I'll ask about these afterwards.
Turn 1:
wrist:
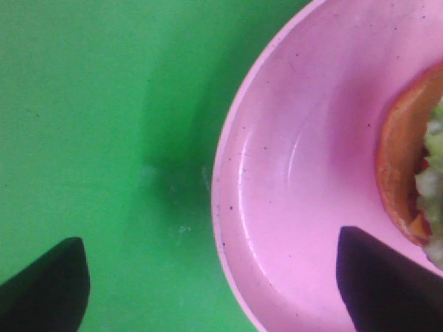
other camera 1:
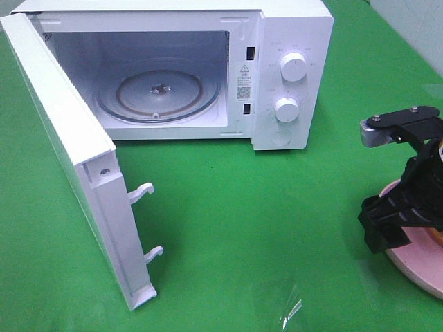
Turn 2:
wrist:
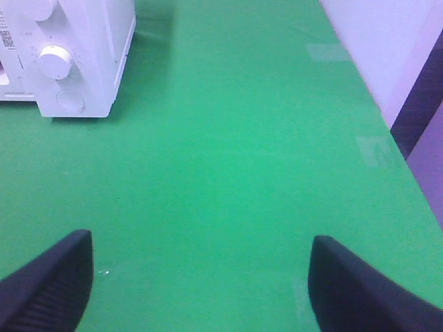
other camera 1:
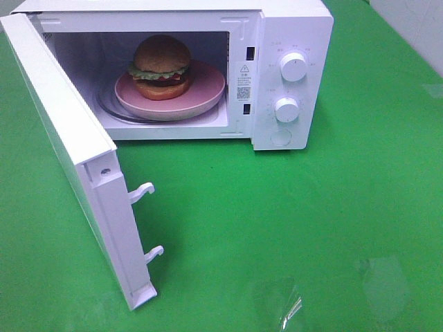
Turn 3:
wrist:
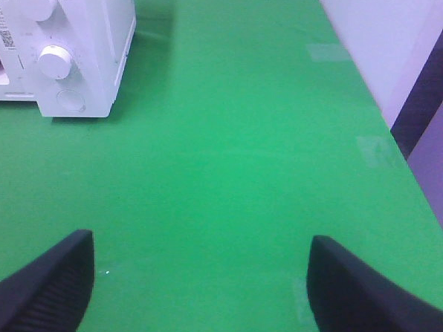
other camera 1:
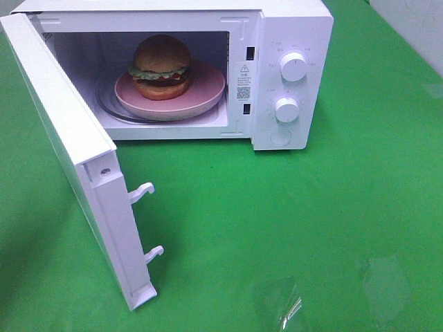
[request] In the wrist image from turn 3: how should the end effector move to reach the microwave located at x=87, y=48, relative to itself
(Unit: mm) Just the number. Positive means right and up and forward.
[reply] (-131, 40, 357)
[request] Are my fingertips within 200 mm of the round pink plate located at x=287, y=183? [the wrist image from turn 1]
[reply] Yes.
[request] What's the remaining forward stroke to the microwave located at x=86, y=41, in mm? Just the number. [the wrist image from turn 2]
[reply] 352
